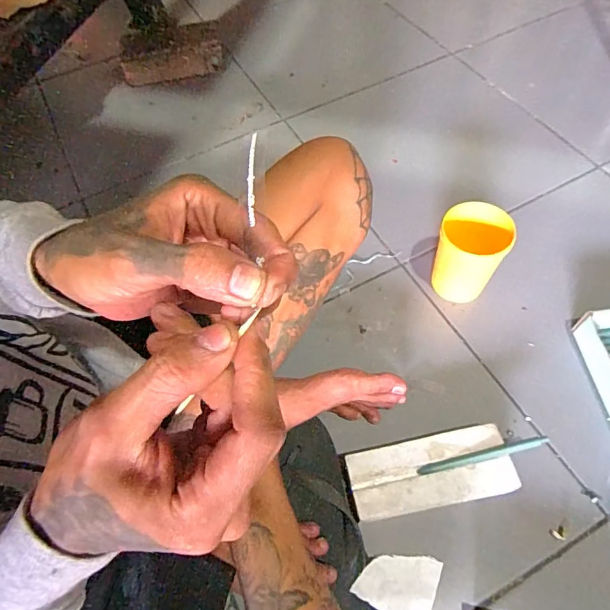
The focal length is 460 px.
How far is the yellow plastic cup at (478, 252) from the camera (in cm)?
63.4
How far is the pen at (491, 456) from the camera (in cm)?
51.0
